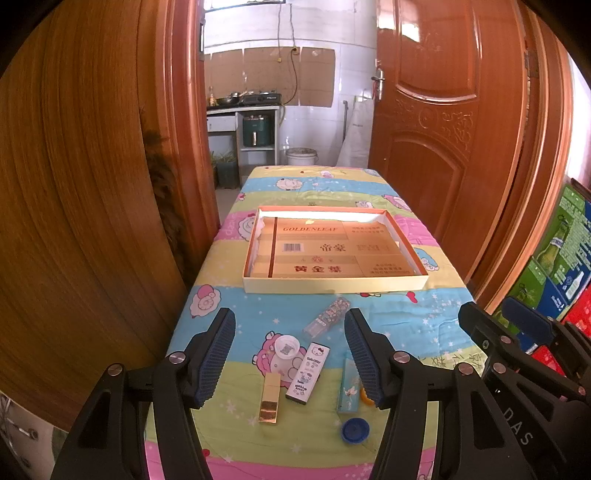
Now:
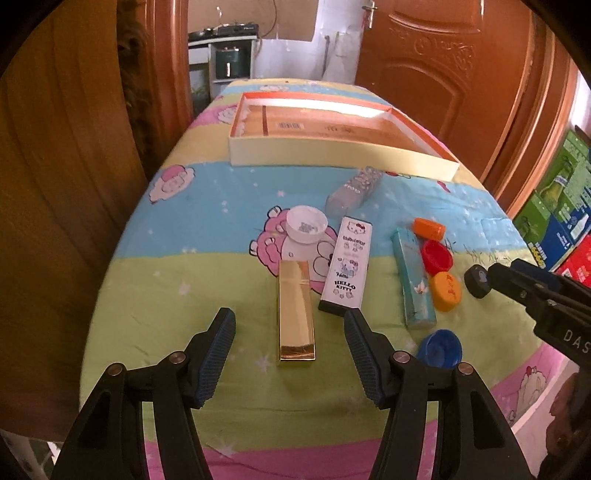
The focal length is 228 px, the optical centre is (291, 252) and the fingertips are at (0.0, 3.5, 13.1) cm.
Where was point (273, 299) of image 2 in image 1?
[261, 390]
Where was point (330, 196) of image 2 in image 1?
[304, 329]
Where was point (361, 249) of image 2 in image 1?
[317, 366]
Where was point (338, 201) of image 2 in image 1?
[308, 333]
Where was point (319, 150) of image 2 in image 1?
[307, 285]
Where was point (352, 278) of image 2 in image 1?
[306, 384]
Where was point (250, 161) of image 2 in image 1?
[258, 291]
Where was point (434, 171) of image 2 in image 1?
[404, 286]
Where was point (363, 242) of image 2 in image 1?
[319, 361]
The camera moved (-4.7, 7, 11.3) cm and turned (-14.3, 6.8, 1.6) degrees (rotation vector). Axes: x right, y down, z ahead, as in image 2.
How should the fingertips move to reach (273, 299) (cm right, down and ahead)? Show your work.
Same point in image 1: (261, 390)
Lens distortion: too large to triangulate
Estimated depth ≈ 13.6 cm
Right of the camera = (x − centre x) × depth ÷ focal length = (273 − 291) × 13.6 ÷ 228 = -1.1 cm
Down from the camera = (y − centre y) × depth ÷ focal length = (299 − 252) × 13.6 ÷ 228 = 2.8 cm
Offset = (right, down, depth) − fingertips = (-1.1, 2.8, 13.6) − (0.0, 3.5, 13.1) = (-1.1, -0.7, 0.5) cm
Between the fingers? maybe
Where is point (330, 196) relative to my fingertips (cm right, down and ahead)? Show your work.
Same point in image 1: (304, 329)
Lens distortion: too large to triangulate
Estimated depth ≈ 17.6 cm
Right of the camera ≈ 3.1 cm
Down from the camera ≈ -4.5 cm
Offset = (right, down, depth) − fingertips = (3.1, -4.5, 17.6) − (0.0, 3.5, 13.1) = (3.1, -8.0, 4.5) cm
Between the fingers? no
